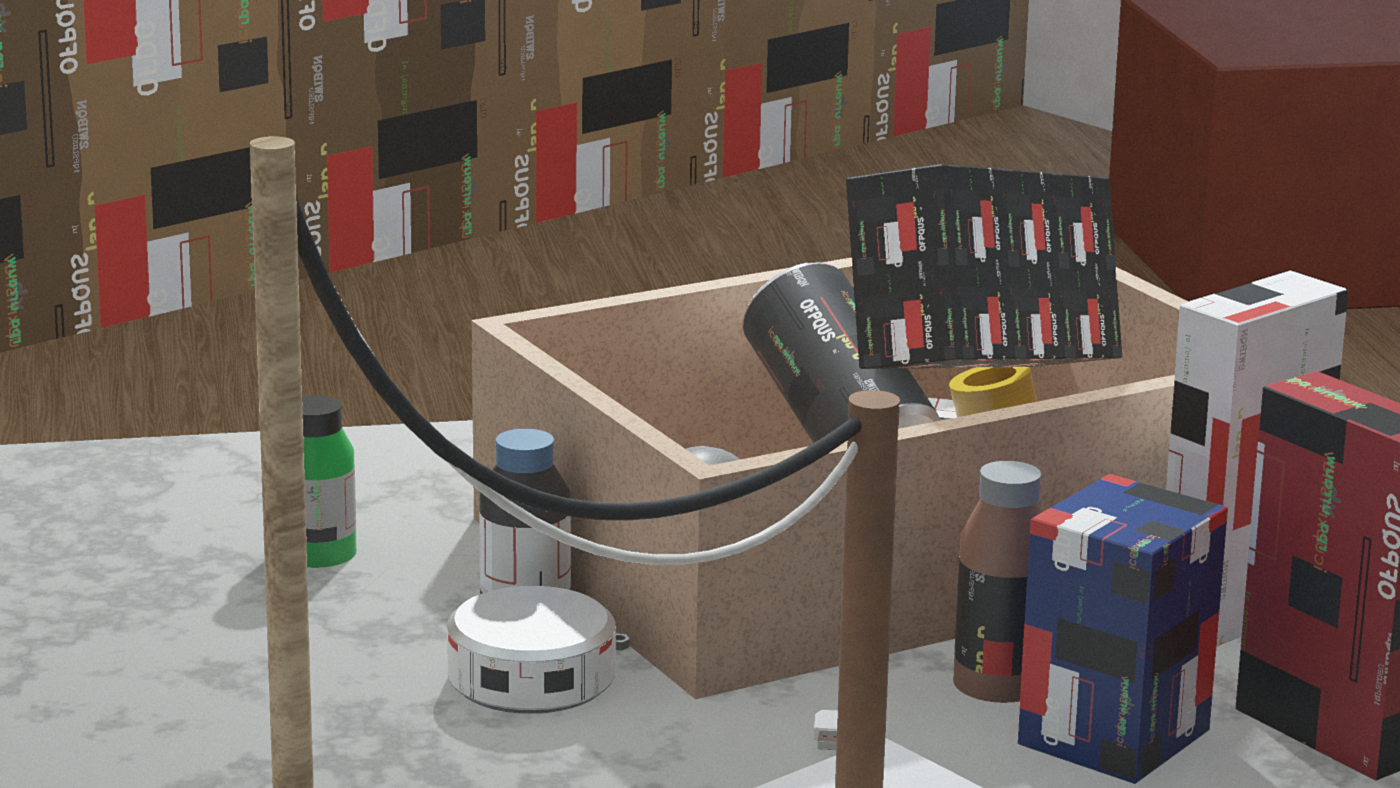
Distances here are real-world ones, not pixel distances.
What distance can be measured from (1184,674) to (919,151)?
3582 mm

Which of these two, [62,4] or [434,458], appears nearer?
[434,458]

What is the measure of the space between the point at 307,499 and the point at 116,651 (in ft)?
0.478

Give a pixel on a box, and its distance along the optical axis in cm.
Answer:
(1121,626), 149.1 cm

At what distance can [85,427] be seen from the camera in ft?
12.744

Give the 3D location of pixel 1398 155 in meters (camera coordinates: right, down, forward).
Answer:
(0.953, -0.325, 4.307)

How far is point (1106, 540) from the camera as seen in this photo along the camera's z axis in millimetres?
1483

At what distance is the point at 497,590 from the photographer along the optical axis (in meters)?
1.625

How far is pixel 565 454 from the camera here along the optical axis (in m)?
1.678

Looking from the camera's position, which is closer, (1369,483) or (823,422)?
(1369,483)

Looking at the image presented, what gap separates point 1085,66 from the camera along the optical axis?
5.211 m

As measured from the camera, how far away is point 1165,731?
152.4cm

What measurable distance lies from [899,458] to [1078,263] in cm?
22.6

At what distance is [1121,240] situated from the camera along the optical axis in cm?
465.3

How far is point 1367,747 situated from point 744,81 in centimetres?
344.1

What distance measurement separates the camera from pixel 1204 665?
154.3 cm

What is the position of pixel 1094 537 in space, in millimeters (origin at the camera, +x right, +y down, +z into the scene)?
(186, 68, 1486)

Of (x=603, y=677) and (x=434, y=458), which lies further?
(x=434, y=458)
